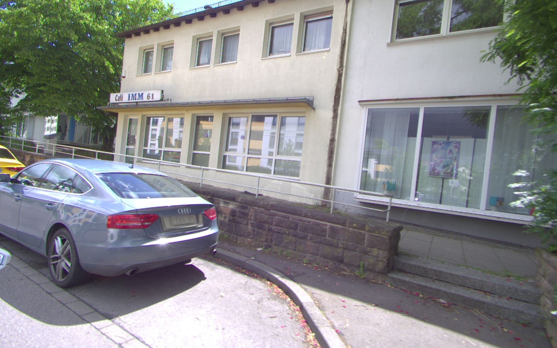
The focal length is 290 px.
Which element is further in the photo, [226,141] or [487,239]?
[226,141]

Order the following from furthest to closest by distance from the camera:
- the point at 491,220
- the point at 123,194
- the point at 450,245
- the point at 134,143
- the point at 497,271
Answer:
the point at 134,143 → the point at 491,220 → the point at 450,245 → the point at 497,271 → the point at 123,194

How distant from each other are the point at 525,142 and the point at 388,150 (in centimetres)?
276

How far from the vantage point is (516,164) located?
6152mm

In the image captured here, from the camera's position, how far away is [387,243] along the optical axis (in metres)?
4.00

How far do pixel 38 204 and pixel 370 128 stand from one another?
23.0ft

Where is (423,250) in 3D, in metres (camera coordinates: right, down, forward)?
(2.50, 1.15, 4.98)

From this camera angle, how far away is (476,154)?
654 cm

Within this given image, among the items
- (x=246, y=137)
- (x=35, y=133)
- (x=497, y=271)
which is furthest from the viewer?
(x=35, y=133)

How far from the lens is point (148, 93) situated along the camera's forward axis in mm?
11500

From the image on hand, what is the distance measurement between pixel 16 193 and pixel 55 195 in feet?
3.46

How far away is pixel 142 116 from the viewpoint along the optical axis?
1272cm

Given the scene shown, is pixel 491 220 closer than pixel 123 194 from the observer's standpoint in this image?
No

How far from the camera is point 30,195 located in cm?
373

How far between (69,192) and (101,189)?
50cm

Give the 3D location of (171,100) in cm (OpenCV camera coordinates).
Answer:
(-427, -308, 1131)

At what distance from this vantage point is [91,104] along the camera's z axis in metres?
15.4

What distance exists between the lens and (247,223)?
17.4 ft

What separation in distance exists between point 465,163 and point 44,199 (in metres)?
7.87

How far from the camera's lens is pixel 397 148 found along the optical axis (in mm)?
7386

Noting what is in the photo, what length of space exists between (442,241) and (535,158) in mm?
2657

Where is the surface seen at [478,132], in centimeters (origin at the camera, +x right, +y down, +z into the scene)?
(737, -174, 1059)

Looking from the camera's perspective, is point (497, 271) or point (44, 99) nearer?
point (497, 271)
